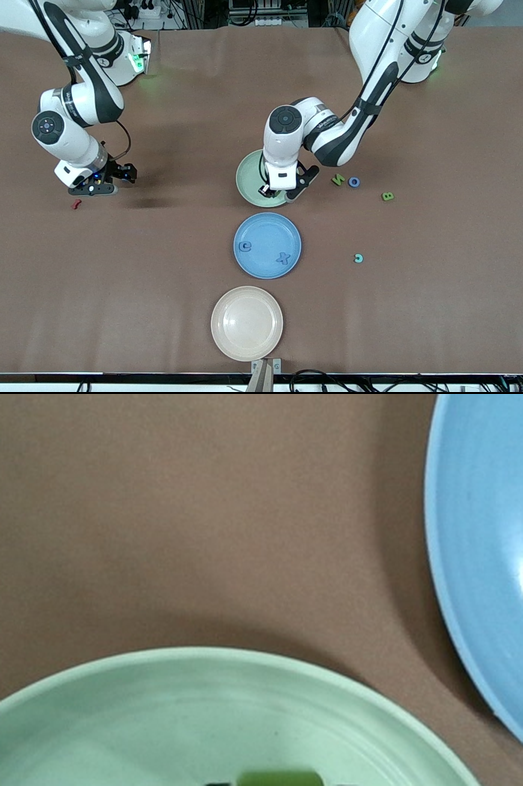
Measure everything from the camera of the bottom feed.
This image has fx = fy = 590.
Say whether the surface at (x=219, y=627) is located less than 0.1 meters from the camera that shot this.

no

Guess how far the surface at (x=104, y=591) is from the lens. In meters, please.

The distance from the camera to the surface at (x=104, y=591) comes out to 0.185 meters.

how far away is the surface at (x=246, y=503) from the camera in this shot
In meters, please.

The camera sees the surface at (x=246, y=503) at a depth of 0.183 meters.

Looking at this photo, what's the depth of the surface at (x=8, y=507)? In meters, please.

The estimated depth of the surface at (x=8, y=507) from the camera is 0.184 meters.

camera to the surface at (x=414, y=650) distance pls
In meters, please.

In this image, the depth of the surface at (x=414, y=650) is roughly 0.185 meters.

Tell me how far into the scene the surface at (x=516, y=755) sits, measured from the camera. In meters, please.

The surface at (x=516, y=755) has a depth from the camera of 0.188 meters.

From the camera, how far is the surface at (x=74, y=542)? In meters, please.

Looking through the camera, the surface at (x=74, y=542) is about 0.184 meters away.

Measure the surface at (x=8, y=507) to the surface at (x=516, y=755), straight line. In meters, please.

The surface at (x=8, y=507) and the surface at (x=516, y=755) are 0.180 meters apart.

